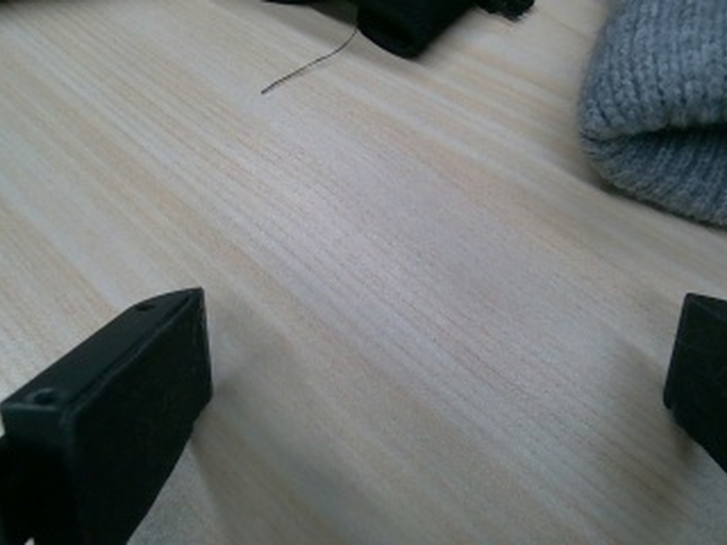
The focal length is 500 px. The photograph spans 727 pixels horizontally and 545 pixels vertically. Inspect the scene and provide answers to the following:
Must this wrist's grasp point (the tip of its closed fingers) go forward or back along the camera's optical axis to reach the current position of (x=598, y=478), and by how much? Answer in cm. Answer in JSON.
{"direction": "back", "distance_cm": 2.2}

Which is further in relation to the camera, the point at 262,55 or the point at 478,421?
the point at 262,55

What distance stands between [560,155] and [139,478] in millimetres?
114

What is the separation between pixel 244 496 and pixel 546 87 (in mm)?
127

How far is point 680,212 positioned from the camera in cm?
11.3

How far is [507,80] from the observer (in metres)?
0.138

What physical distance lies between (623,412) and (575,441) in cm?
1.2

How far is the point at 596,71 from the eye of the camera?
100 mm

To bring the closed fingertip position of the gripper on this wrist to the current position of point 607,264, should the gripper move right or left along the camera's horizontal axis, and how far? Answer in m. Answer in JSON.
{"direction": "right", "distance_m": 0.041}

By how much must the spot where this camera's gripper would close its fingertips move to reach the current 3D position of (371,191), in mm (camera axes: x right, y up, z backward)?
(-12, 26, -10)

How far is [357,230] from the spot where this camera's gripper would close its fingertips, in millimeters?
23

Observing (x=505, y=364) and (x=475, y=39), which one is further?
(x=475, y=39)

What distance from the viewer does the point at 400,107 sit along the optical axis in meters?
0.135

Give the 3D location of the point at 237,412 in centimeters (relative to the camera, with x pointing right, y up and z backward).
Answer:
(-2.5, -2.8, -9.9)

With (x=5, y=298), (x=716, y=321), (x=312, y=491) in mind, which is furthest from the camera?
(x=5, y=298)

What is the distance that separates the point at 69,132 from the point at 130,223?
0.038m

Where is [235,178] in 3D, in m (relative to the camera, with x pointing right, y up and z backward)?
(-0.032, 0.024, -0.126)

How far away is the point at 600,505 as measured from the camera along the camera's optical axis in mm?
87

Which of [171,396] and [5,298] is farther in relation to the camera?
[5,298]

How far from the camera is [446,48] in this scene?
0.145 m

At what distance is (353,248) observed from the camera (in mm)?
115

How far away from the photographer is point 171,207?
0.123 meters

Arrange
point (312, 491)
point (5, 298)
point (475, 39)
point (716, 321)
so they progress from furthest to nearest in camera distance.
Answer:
point (475, 39), point (5, 298), point (312, 491), point (716, 321)

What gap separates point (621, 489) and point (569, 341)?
29 millimetres

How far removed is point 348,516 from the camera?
8.9cm

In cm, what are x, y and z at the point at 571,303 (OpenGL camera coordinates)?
(4.5, -0.7, -10.6)
